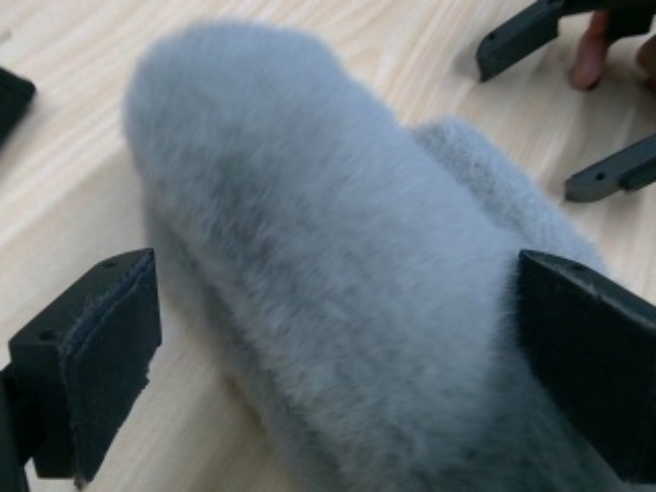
how far away is pixel (603, 179) from the camera in this shot
Reply in plain English. Answer: Approximately 185 mm.
What is the distance between the camera and pixel (372, 21)? Reply in plain English. Answer: It's about 242 mm away.
How far apart, point to point, are pixel (72, 42) and pixel (536, 429)? Reply in plain English. Answer: Best guess: 224 mm.
Please compute the straight-line distance between pixel (603, 179) and pixel (564, 93). Reply in plain English. Answer: Approximately 85 mm.
distance camera pixel (554, 314)
Reply in plain English. Answer: Approximately 88 mm.
depth from camera for pixel (242, 117)
Reply in plain English. Answer: About 124 mm.
